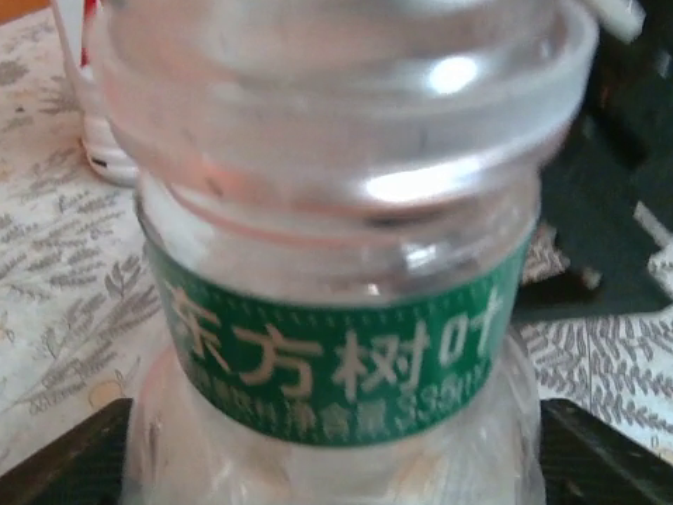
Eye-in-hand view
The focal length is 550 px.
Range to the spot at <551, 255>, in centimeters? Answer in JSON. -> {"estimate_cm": 25.5}
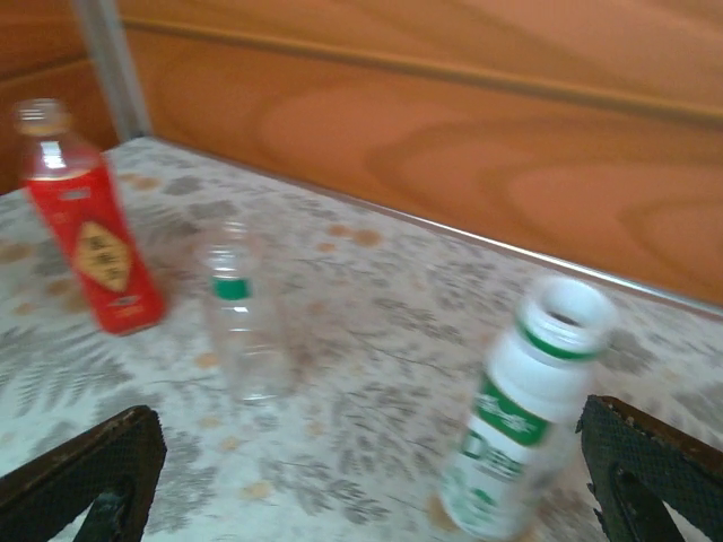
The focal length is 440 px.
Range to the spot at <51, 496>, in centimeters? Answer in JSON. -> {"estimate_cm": 6.4}
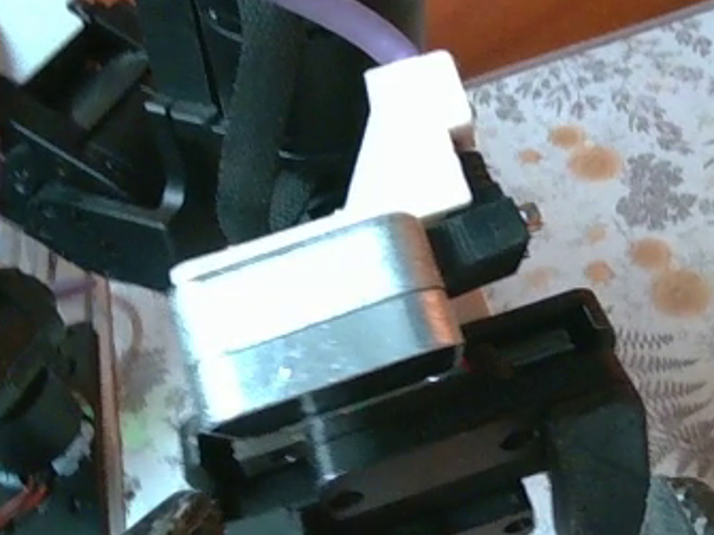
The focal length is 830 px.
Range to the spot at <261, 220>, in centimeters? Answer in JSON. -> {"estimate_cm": 21.6}
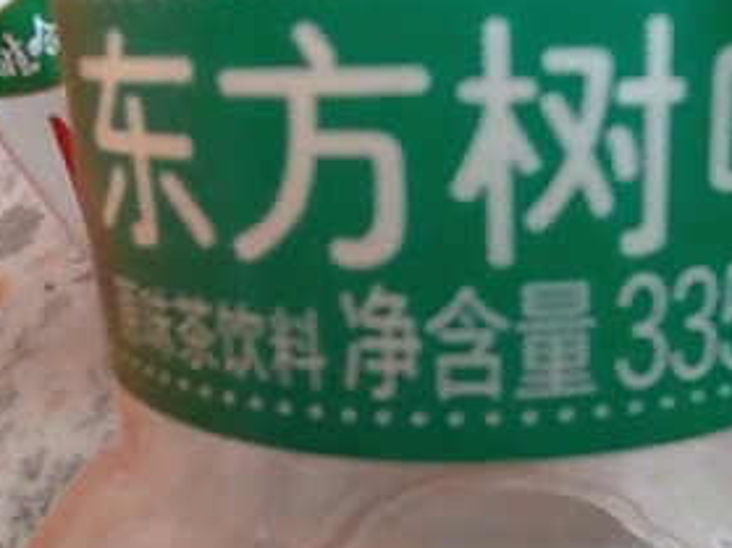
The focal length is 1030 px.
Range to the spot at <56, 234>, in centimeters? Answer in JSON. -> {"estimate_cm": 56.1}
